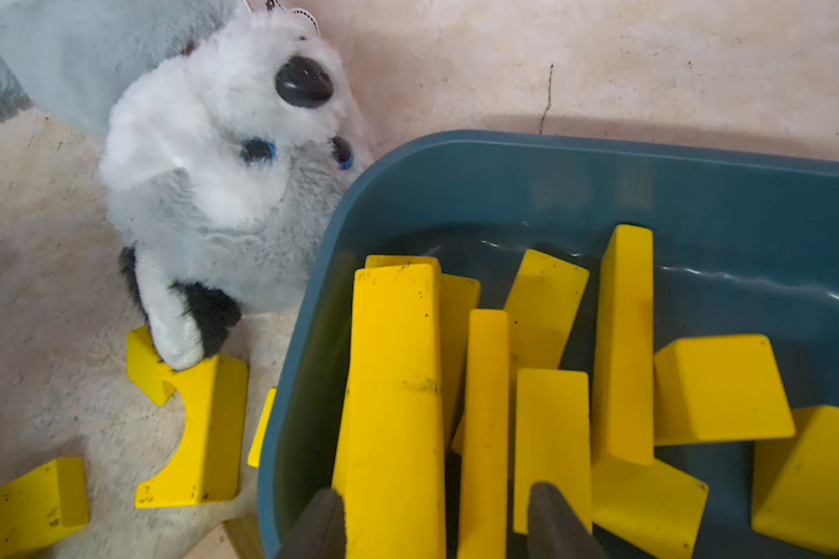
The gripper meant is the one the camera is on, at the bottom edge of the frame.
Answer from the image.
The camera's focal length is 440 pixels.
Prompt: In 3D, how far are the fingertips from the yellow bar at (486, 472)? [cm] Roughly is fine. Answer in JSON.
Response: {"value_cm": 6}

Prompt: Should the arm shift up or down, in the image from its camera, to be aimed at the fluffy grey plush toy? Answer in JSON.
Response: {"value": "up"}

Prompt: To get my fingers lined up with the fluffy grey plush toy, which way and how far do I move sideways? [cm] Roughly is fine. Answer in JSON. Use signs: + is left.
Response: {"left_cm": 12}

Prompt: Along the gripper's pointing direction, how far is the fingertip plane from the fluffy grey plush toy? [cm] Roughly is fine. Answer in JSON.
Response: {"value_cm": 14}

